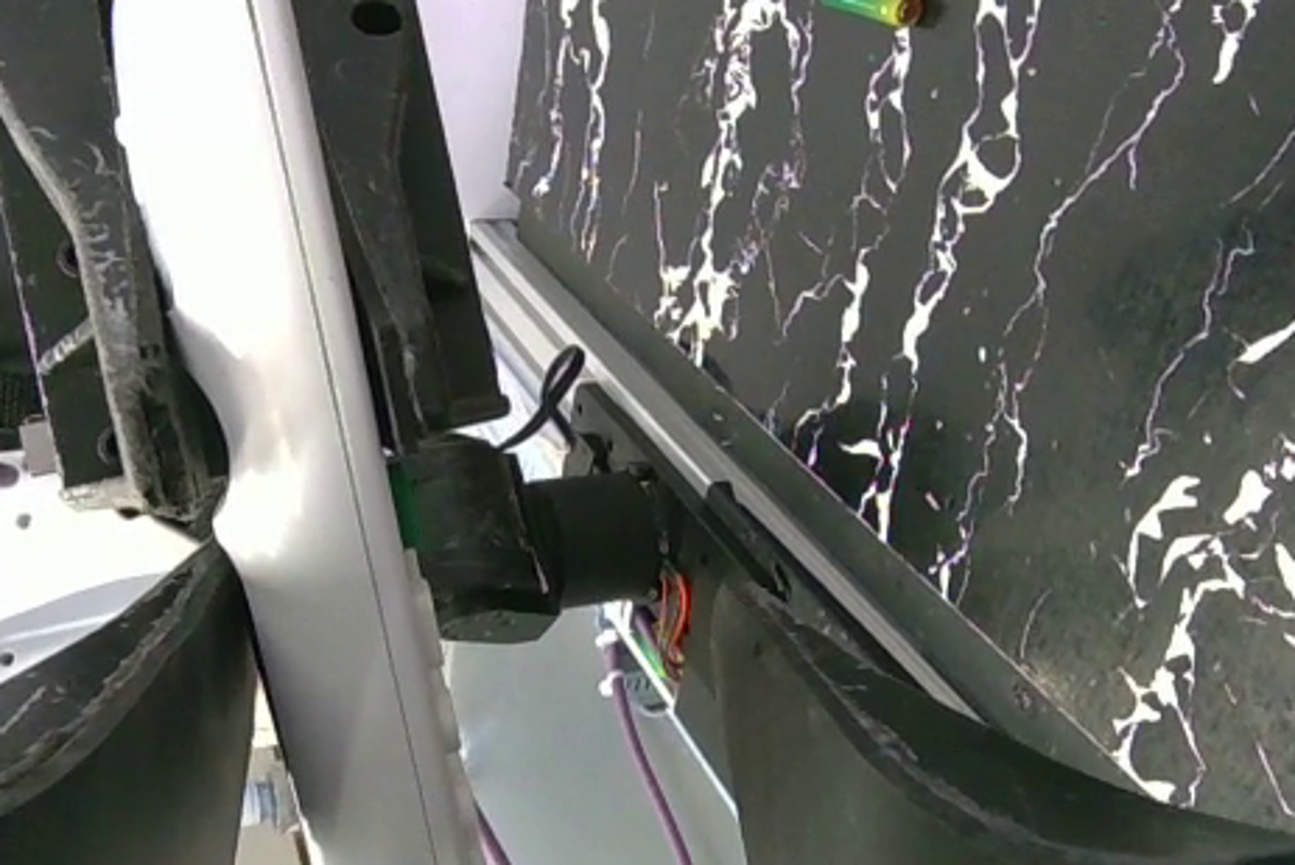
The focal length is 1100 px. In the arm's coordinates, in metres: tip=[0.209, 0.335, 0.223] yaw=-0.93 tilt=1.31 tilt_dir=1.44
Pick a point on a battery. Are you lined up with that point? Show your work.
Battery: at (876, 4)
Where the gripper would land, going straight down: right of the image
Gap right in the image ≈ -0.175 m
Gap up in the image ≈ 0.142 m
Image right, in the arm's axes = (cos(yaw), sin(yaw)) = (cos(-0.93), sin(-0.93)) = (0.598, -0.802)
Image up, in the arm's axes = (-sin(yaw), cos(yaw)) = (0.802, 0.598)
Move = gap right × image right + gap up × image up = -0.175 × (0.598, -0.802) + 0.142 × (0.802, 0.598) = (0.009, 0.225) m
Goal = tip + move = (0.209, 0.335) + (0.009, 0.225) = (0.218, 0.560) m
Length of the move = √(0.009² + 0.225²) = 0.225 m
Lined up (within 0.02 m)? 0.225 ≥ 0.02, so no
